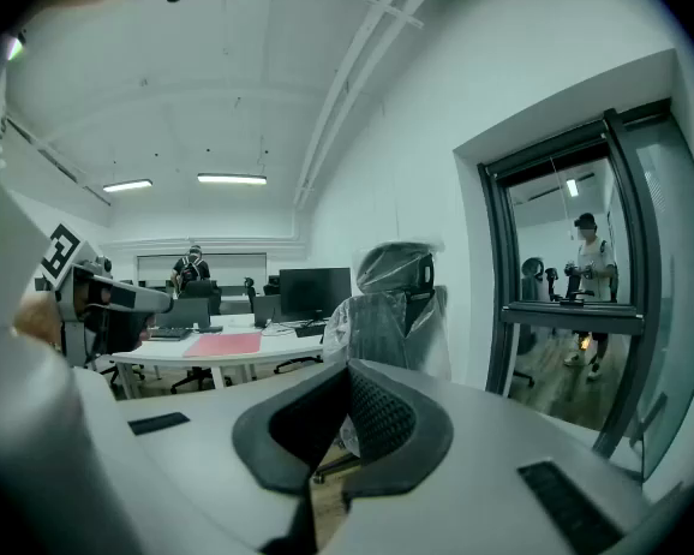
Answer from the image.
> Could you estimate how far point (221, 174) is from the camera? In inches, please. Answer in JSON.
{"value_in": 93.9}
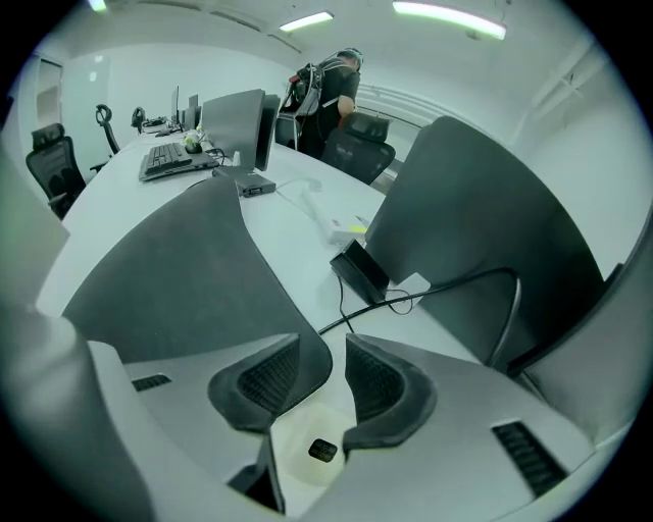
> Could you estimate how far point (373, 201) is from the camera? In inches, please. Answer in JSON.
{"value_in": 23.1}
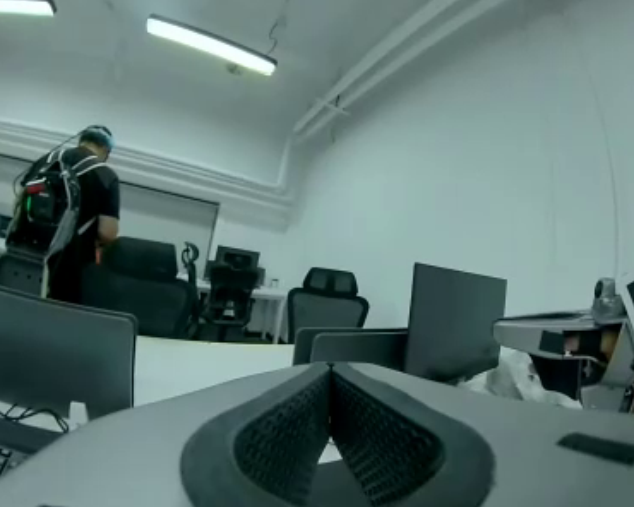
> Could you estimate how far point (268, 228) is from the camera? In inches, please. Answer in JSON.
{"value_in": 145.8}
